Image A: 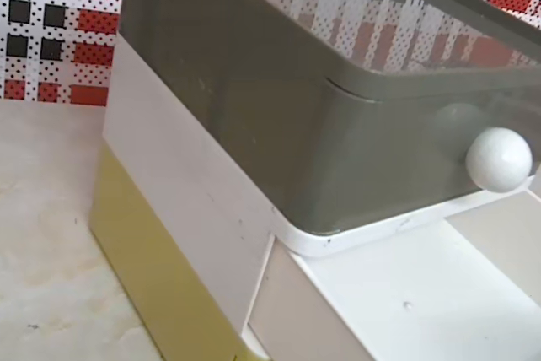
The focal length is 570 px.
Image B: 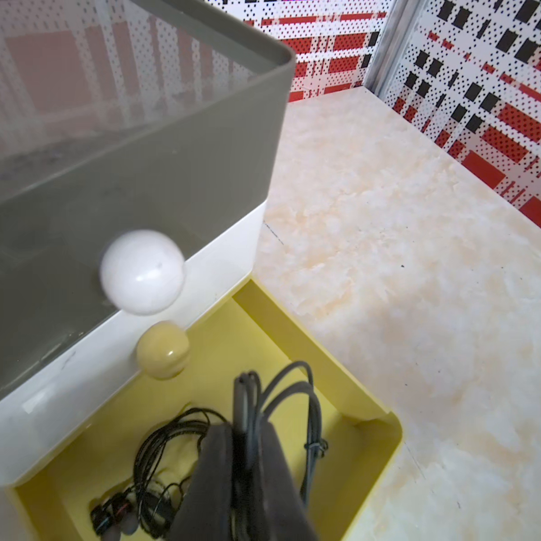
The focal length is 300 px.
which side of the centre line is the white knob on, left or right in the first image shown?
right
